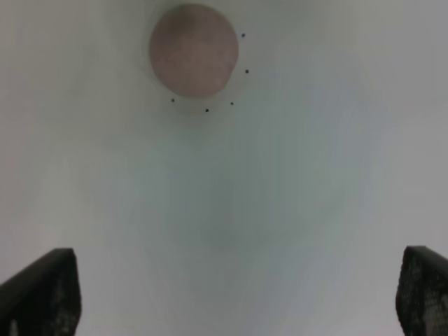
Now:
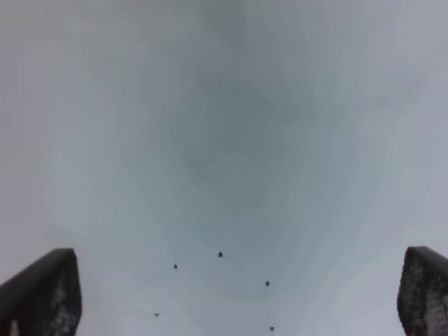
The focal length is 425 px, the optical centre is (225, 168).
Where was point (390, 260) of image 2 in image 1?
[329, 13]
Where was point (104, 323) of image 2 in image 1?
[112, 62]
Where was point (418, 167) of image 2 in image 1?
out of view
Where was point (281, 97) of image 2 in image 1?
out of view
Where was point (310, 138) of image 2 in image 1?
out of view
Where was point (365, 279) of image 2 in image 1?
[311, 27]
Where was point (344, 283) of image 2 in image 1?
[297, 30]
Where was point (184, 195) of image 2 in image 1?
out of view
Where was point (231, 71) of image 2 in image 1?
out of view
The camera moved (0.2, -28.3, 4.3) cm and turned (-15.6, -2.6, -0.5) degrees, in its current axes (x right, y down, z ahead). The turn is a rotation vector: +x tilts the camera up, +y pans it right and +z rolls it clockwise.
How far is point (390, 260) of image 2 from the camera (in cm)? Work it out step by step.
Same point in image 1: (329, 13)
Lens distortion: small
Without the rotation = (329, 13) rotated by (15.6, 2.6, 0.5) degrees = (370, -139)
Disparity in y = -139 - 260 = -399 px
Pixels from centre = -139 - 168 = -307 px
Depth = (focal length · move down - pixels from centre · move ahead) / disparity = (425 · (-28.3) - (-307) · 4.3) / (-399) = (-12027.5 - (-1320.1)) / (-399) = -10707.4 / (-399) = 26.8 cm
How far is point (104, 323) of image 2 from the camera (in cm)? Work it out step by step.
Same point in image 1: (112, 62)
Lens distortion: small
Without the rotation = (112, 62) rotated by (15.6, 2.6, 0.5) degrees = (122, -72)
Disparity in y = -72 - 323 = -395 px
Pixels from centre = -72 - 168 = -240 px
Depth = (focal length · move down - pixels from centre · move ahead) / disparity = (425 · (-28.3) - (-240) · 4.3) / (-395) = (-12027.5 - (-1032)) / (-395) = -10995.5 / (-395) = 27.8 cm
